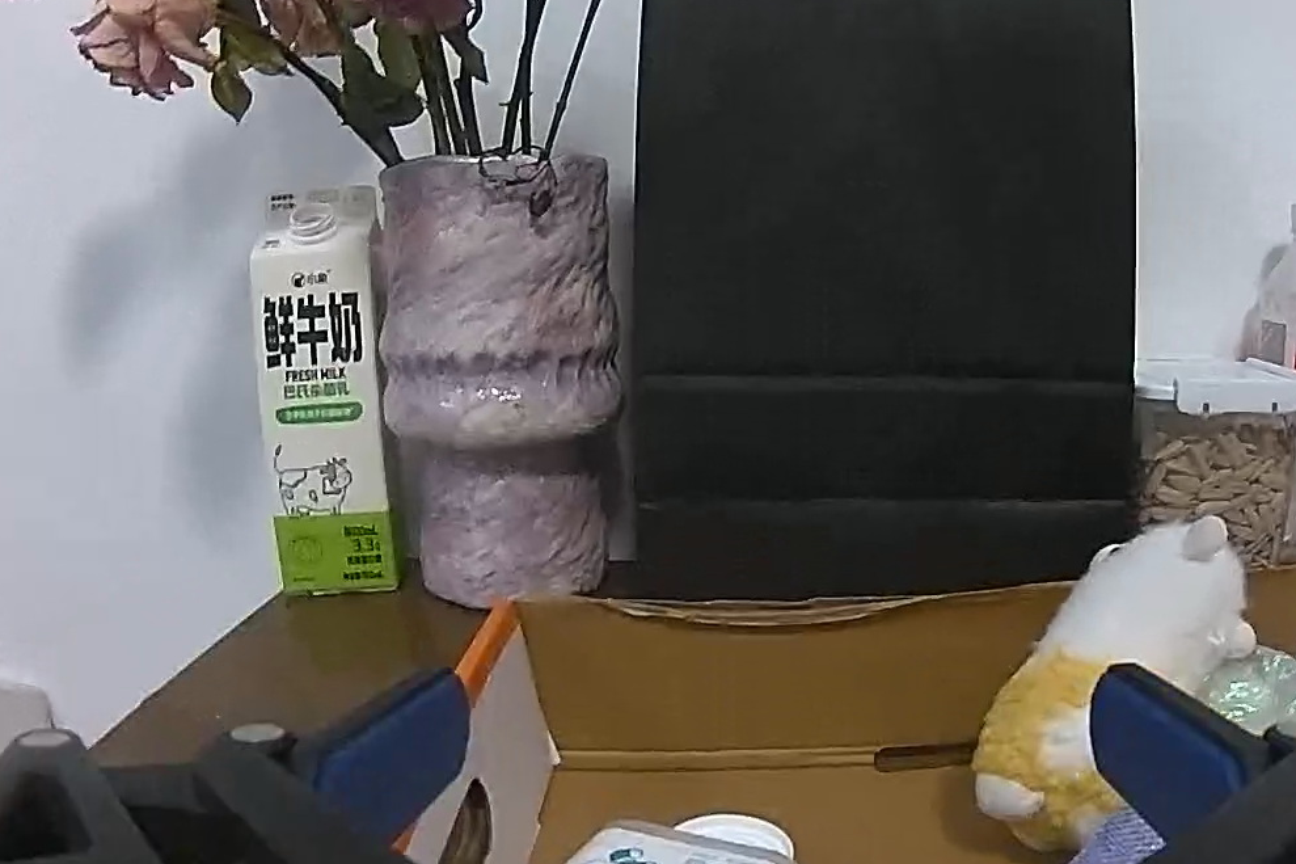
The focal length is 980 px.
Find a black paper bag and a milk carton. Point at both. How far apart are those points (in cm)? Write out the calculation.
Black paper bag: pixel (881, 315), depth ≈ 47.8 cm
Milk carton: pixel (313, 285), depth ≈ 49.3 cm
Difference across the image ≈ 30.8 cm
Depth difference = 49.3 - 47.8 = 1.5 cm
Straight-line distance = √(difference across the image² + depth difference²) = √(30.8² + 1.5²) = 30.8 cm
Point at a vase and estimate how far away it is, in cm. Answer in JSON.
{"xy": [502, 386], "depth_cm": 47.5}
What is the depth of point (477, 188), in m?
0.454
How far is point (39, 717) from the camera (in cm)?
66.0
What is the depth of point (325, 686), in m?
0.415
